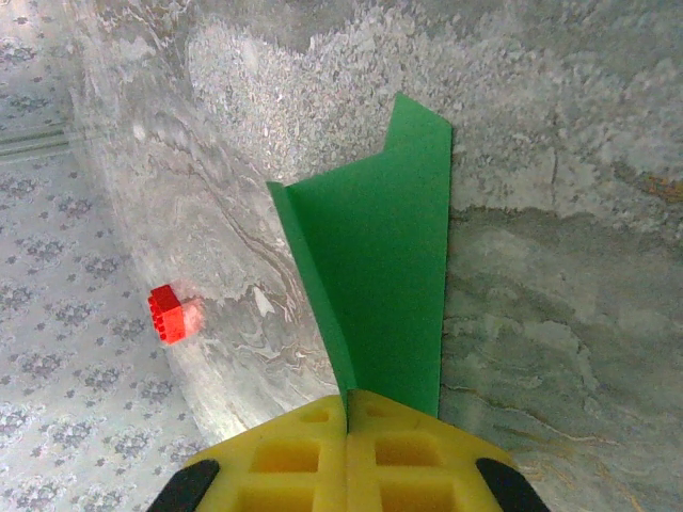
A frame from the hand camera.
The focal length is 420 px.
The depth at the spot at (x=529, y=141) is 82 mm.
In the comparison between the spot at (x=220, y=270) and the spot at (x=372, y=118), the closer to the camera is the spot at (x=372, y=118).
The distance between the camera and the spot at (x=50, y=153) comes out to 703 mm.
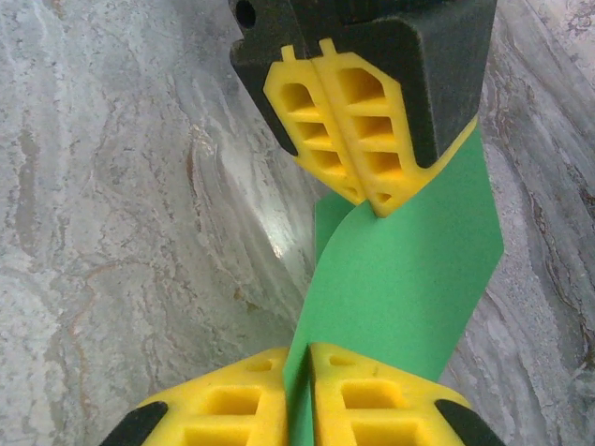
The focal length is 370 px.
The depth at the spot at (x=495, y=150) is 280 mm.
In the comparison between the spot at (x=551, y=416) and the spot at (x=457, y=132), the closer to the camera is the spot at (x=457, y=132).
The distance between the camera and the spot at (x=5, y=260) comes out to 113 mm.
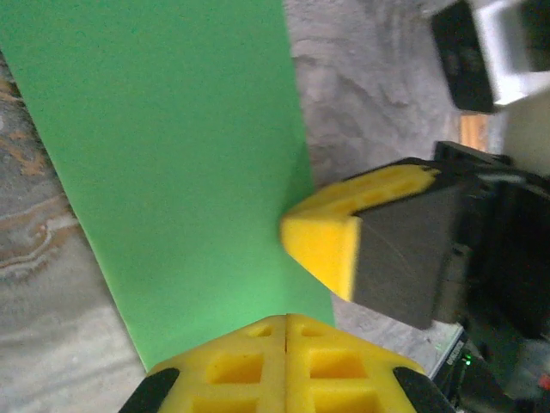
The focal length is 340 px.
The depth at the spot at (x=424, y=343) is 318 mm.
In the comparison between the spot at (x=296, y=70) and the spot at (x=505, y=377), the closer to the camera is the spot at (x=505, y=377).
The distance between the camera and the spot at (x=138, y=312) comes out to 108 mm.
